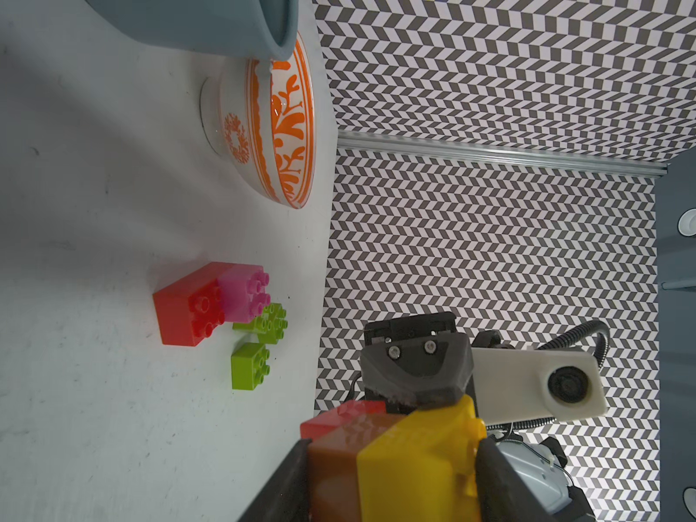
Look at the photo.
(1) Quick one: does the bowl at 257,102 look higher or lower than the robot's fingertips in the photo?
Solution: higher
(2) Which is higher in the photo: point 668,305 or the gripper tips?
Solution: point 668,305
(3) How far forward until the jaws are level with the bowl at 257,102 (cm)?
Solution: 13.8 cm
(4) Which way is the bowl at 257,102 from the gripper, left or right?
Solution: left
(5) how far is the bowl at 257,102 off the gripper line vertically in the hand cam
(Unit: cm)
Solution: up by 9.9 cm
